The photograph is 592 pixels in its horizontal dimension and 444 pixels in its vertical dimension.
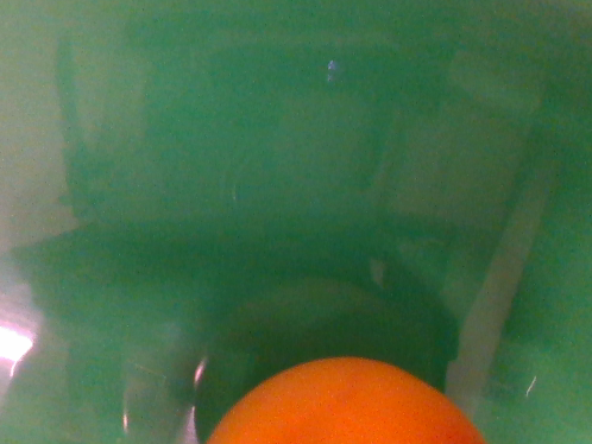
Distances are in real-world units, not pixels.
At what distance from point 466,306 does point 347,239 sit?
32 millimetres

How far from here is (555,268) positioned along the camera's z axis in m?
0.164

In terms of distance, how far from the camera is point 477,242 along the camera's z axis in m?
0.161

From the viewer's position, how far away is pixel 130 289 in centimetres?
15.5

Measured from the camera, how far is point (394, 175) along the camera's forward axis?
0.509ft

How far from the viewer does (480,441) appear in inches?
5.32

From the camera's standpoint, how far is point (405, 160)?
15.5 cm

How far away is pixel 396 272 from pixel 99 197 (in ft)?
0.215

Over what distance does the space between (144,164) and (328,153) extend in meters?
0.038

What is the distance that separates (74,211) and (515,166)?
0.094 meters

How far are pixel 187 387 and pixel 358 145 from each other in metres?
0.065

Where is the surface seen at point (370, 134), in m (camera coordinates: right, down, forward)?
(0.016, -0.018, 0.153)

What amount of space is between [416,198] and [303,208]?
0.081ft

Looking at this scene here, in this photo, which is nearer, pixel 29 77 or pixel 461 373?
pixel 29 77

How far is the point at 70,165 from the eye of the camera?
0.486 ft

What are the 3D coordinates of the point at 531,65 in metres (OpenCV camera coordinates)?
(0.050, -0.033, 0.153)

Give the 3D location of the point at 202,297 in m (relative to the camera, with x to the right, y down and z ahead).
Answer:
(-0.020, 0.016, 0.157)

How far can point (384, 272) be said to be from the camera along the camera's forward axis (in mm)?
160

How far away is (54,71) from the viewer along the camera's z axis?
144mm
